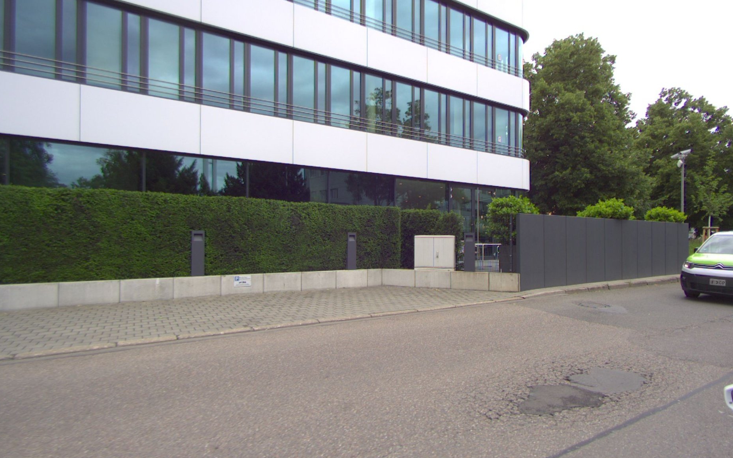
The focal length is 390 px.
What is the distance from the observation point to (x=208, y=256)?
8.98 metres

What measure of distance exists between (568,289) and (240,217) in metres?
8.50

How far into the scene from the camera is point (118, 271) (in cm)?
810

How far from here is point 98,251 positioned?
7.84 metres

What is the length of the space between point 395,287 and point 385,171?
5.43 meters

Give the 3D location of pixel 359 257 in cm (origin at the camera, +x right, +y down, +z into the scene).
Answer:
(-19, 77, 1105)

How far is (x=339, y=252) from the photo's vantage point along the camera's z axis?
35.2ft

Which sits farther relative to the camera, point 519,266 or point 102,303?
point 519,266

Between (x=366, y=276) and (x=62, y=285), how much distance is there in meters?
6.87

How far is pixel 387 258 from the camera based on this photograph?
11308 millimetres

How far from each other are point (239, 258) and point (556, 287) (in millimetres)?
7983

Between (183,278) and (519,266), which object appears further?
(519,266)

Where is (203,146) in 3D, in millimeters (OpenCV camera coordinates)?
(-4539, -2212, 10843)

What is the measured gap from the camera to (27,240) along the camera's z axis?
23.8 ft

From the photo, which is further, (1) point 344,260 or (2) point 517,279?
(1) point 344,260

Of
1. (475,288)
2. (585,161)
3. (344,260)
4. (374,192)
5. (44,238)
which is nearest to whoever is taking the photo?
(44,238)

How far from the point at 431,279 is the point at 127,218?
7436mm

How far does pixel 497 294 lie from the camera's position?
8.93 m

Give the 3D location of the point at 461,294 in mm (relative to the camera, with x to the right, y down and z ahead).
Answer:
(2235, 1479, 9114)

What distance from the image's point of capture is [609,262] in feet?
40.2

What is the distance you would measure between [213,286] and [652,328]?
8.59 metres

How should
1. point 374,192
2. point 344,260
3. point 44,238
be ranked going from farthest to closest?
point 374,192
point 344,260
point 44,238

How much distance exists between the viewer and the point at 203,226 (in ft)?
29.1
